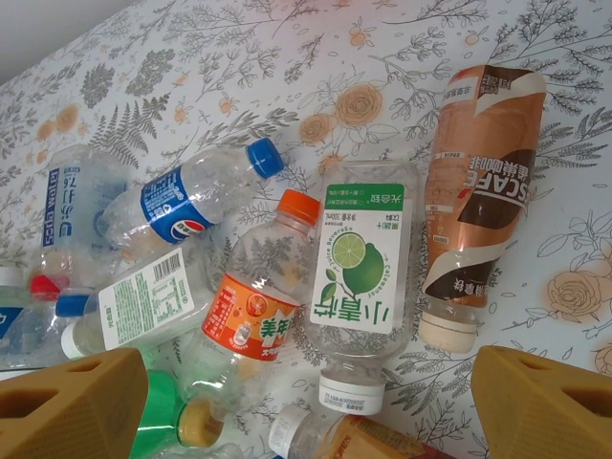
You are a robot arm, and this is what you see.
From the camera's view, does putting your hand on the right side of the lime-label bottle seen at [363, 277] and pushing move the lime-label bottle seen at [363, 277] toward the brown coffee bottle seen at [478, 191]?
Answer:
no
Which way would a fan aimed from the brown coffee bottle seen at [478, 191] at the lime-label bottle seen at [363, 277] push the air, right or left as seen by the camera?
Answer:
left
